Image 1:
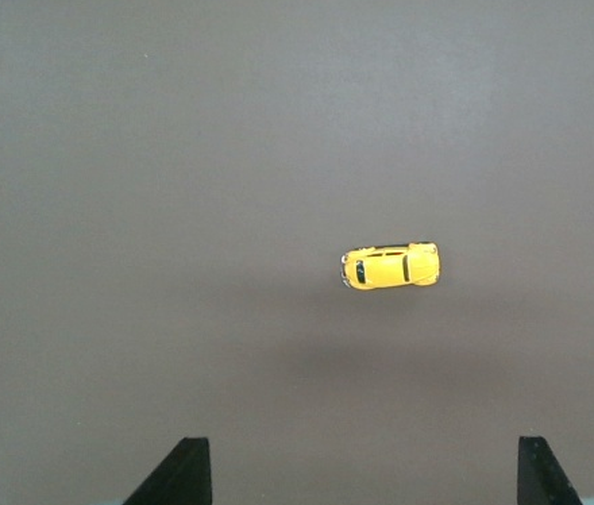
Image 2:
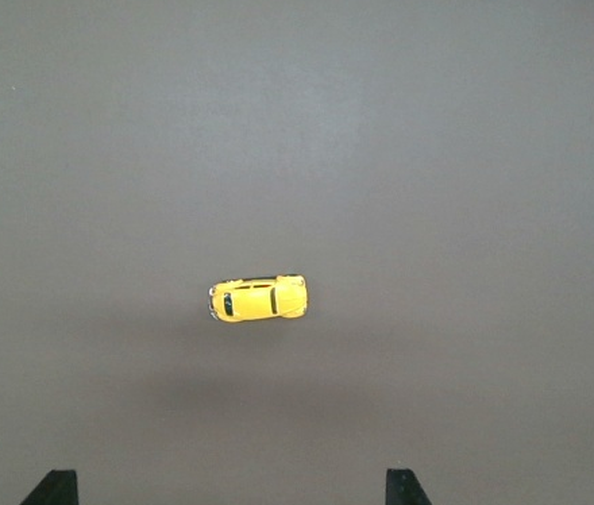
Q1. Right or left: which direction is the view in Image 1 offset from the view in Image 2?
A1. left

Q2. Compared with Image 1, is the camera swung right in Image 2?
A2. yes

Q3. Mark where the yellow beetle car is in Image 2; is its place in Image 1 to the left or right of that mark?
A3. right

